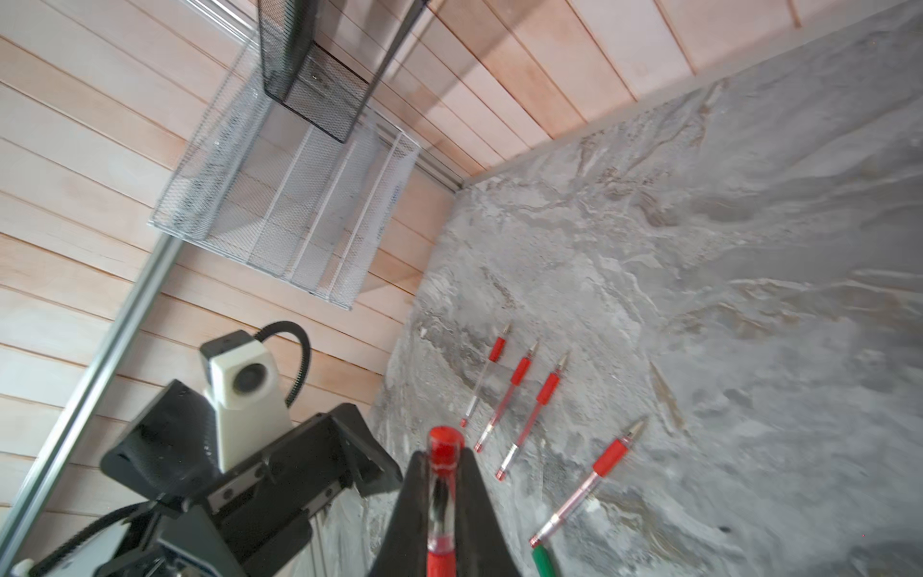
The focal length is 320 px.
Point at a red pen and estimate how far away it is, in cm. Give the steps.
Position in the image: (553, 379)
Edge pixels: (499, 479), (567, 353)
Apparent span = sqrt((567 - 499)^2 + (479 - 353)^2) = 143 px
True span ≈ 13.9 cm
Depth = focal length * true span / apparent span = 320 * 13.9 / 143 = 31.1 cm
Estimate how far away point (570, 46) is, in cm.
40.7
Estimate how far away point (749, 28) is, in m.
0.305
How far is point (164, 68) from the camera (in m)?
0.545
